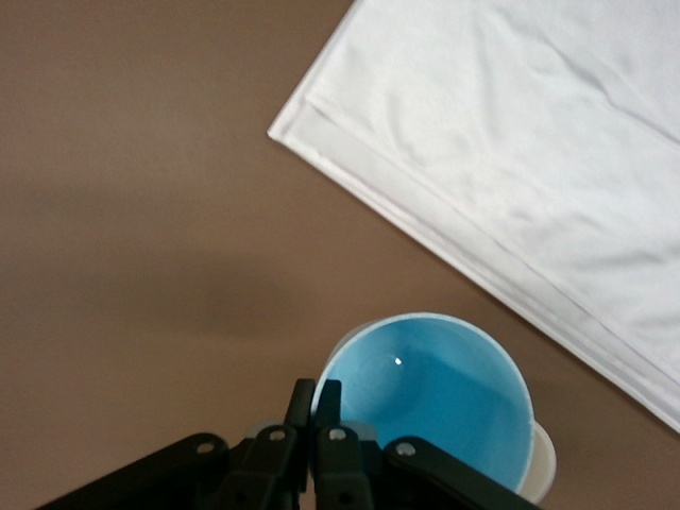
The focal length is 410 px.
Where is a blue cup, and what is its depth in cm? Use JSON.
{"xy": [428, 376], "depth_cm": 20.8}
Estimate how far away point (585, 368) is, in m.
0.38
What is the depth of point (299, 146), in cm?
34.5
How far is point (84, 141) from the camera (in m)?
0.36
